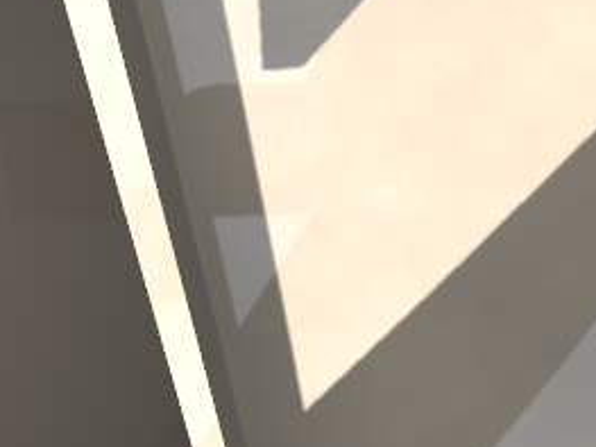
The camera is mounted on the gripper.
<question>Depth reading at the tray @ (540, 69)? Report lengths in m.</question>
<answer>Close to 0.186 m.</answer>
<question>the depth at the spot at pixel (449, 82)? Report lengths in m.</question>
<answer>0.187 m, roughly.</answer>
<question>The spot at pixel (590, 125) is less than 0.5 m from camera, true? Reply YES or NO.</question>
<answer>YES</answer>
